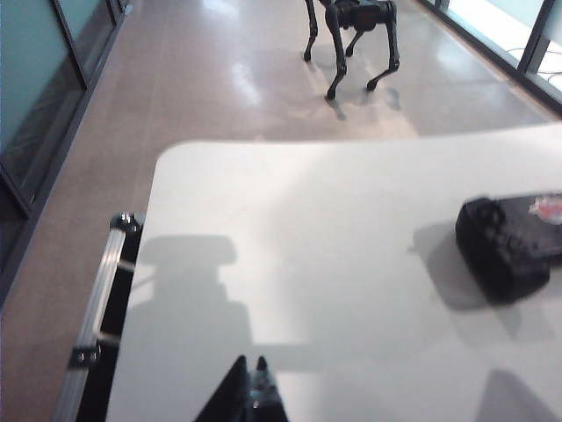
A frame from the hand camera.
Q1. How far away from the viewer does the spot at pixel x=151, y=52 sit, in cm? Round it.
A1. Around 243 centimetres

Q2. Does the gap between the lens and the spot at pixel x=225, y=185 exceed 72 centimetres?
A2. Nope

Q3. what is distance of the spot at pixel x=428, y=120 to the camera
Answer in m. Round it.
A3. Around 1.86 metres

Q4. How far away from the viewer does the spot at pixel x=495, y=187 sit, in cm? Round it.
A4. Around 47 centimetres

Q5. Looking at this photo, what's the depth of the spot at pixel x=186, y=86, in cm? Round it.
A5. Around 212 centimetres

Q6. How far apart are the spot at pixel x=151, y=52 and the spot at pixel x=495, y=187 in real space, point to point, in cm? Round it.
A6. Around 243 centimetres

